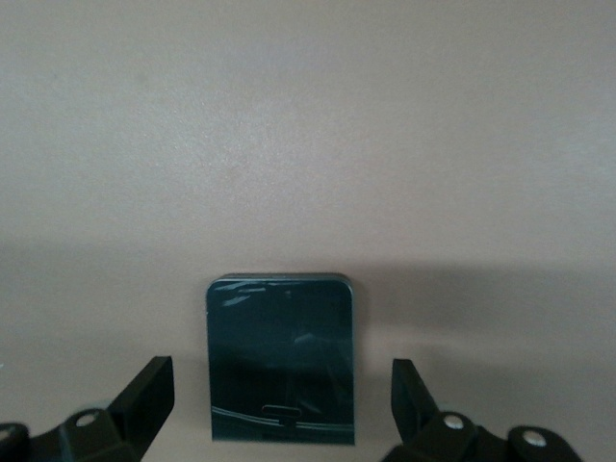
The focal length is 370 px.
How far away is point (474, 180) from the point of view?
183mm

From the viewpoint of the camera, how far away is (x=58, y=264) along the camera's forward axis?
201 millimetres

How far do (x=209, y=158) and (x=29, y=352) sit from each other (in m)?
0.15

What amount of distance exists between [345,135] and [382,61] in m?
0.04

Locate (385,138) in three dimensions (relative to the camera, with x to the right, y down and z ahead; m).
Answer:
(0.037, -0.047, 0.185)

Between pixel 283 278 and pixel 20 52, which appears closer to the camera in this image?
pixel 283 278

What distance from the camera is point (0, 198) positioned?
20.2cm

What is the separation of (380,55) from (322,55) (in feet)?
0.09

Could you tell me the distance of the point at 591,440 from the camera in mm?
183

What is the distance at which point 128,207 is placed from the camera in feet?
0.65

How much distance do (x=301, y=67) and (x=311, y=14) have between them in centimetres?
2.7

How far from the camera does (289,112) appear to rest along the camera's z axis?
188 mm

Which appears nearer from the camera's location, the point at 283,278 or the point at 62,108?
the point at 283,278

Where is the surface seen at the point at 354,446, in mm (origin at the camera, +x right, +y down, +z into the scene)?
(21, 103, 178)

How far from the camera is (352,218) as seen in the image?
0.19 meters

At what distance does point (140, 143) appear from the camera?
0.20 metres

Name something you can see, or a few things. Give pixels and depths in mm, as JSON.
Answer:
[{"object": "black phone", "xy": [282, 361], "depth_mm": 179}]
